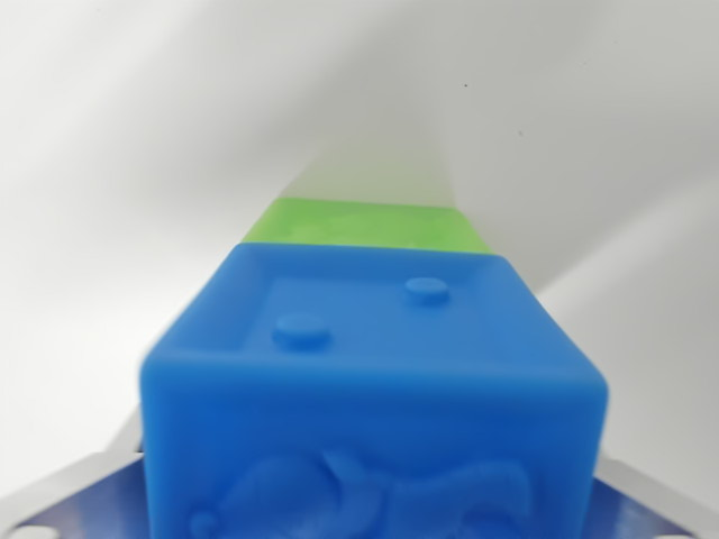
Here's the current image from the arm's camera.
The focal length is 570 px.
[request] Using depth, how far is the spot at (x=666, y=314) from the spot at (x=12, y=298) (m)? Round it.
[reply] 0.20
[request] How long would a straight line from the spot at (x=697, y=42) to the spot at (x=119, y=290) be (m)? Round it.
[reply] 0.18
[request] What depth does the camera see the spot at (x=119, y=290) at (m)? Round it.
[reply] 0.17
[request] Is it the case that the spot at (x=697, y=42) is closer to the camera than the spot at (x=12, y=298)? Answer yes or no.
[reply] yes
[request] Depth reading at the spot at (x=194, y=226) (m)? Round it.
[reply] 0.17
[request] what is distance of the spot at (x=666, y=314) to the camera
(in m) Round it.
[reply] 0.18
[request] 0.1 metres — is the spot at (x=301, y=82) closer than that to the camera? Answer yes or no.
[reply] no
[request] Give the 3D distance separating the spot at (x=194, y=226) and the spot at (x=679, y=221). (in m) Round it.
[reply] 0.14
